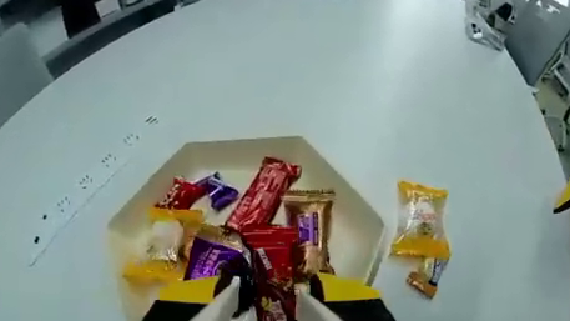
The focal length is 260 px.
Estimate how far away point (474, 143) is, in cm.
25.1
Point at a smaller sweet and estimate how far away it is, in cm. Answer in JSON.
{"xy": [222, 194], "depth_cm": 22.3}
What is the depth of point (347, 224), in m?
0.196
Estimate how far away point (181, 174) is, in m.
0.241
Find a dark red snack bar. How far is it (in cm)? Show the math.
Position in the image: (261, 200)
Opposite edges: (249, 187), (278, 205)
Size in the image = √((278 - 249)² + (205 - 187)²) = 34 px
Physical size ≈ 2.8 cm
Depth = focal length × physical size / size in the image = 260 × 2.8 / 34 = 21.4 cm
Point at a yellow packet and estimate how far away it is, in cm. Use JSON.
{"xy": [422, 204], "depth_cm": 19.0}
